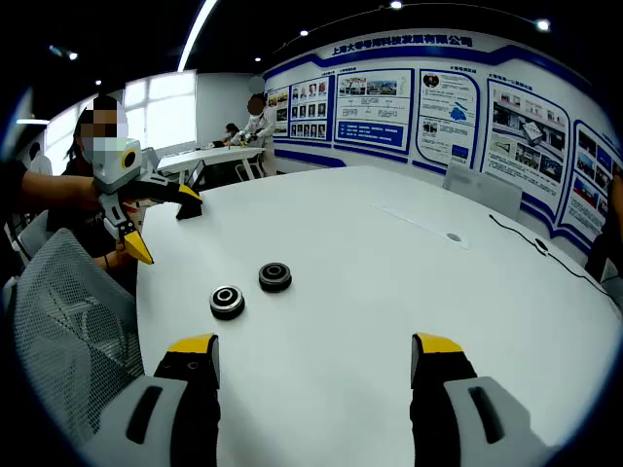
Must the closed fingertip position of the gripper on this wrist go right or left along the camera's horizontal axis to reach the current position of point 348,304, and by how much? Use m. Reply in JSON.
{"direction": "right", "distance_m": 0.036}

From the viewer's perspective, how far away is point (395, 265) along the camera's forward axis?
31.8cm

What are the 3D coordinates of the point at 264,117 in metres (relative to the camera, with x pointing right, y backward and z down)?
(-0.599, -2.050, -1.450)

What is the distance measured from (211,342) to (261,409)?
0.090 m

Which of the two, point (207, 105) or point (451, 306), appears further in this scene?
point (207, 105)

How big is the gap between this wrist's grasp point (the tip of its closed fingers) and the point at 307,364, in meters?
0.073

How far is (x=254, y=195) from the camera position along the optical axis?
593mm

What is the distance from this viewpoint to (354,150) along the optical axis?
2.489 metres

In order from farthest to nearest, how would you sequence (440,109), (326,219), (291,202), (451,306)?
(440,109)
(291,202)
(326,219)
(451,306)

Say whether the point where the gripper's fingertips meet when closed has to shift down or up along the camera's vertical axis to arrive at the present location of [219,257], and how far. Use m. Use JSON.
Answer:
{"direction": "up", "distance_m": 0.035}

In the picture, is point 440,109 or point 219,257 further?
point 440,109

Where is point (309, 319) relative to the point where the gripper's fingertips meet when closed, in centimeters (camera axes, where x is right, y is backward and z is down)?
(-1.1, -9.5, 2.7)

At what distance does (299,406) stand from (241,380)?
5.7cm

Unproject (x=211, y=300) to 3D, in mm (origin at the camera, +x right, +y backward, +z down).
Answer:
(-120, -210, 69)

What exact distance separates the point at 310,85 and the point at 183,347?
347.8 centimetres

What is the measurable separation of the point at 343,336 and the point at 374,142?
8.195 feet

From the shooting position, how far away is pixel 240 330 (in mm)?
199

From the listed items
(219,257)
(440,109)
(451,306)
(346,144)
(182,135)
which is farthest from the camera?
(182,135)

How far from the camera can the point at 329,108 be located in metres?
2.485

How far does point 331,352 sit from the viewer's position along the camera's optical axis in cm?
18.4

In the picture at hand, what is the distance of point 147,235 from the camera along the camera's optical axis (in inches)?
14.08

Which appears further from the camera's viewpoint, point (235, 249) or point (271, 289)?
point (235, 249)

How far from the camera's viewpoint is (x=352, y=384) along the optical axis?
152mm

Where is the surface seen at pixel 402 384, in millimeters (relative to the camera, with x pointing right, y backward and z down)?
(82, -147, 136)

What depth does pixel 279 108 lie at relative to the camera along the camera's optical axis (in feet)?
10.555

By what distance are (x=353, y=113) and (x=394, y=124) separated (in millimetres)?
604

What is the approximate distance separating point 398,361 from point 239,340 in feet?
0.543
